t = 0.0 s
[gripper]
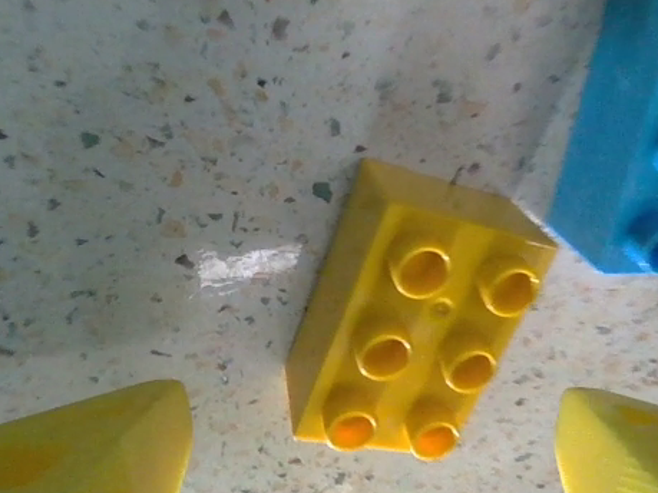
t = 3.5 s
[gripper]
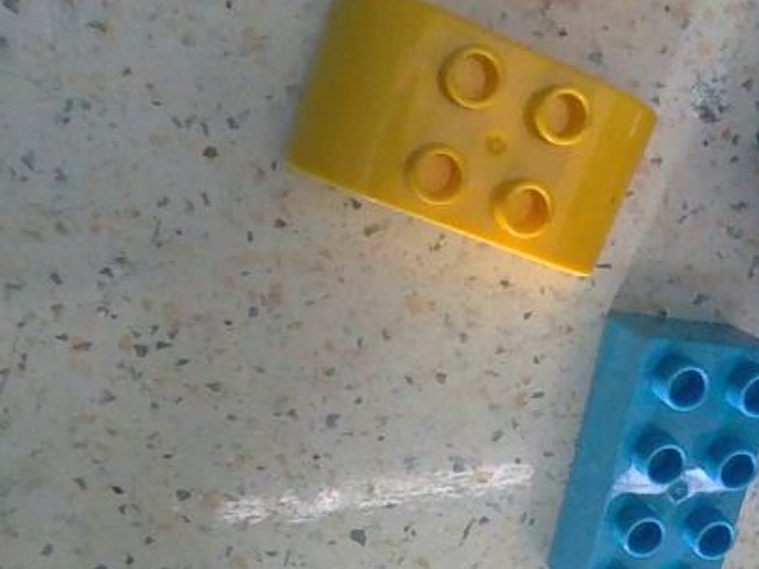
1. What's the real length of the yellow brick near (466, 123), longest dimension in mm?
My estimate is 59 millimetres.
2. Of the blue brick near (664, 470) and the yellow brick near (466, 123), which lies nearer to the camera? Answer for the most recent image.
That would be the yellow brick.
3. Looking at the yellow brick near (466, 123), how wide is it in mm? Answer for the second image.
Around 31 millimetres across.
